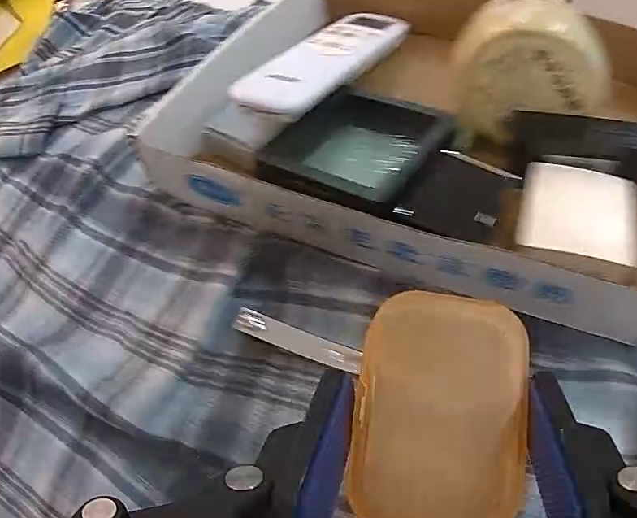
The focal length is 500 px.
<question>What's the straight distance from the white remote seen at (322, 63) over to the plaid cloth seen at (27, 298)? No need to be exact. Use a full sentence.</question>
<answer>The actual distance between the white remote seen at (322, 63) and the plaid cloth seen at (27, 298) is close to 19 cm.</answer>
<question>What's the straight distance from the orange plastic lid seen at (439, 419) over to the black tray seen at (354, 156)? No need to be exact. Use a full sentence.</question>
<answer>The actual distance between the orange plastic lid seen at (439, 419) and the black tray seen at (354, 156) is close to 13 cm.</answer>
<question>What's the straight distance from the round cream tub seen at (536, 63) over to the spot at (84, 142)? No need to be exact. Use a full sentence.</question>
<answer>The actual distance between the round cream tub seen at (536, 63) and the spot at (84, 142) is close to 27 cm.</answer>
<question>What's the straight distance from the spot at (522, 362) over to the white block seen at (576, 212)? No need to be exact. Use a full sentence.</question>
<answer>The actual distance between the spot at (522, 362) and the white block seen at (576, 212) is close to 10 cm.</answer>
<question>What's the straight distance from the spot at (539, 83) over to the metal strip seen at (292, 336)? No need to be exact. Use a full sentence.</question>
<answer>The actual distance between the spot at (539, 83) and the metal strip seen at (292, 336) is close to 15 cm.</answer>
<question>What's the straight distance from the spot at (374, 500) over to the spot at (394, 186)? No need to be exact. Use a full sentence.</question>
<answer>The actual distance between the spot at (374, 500) and the spot at (394, 186) is close to 12 cm.</answer>
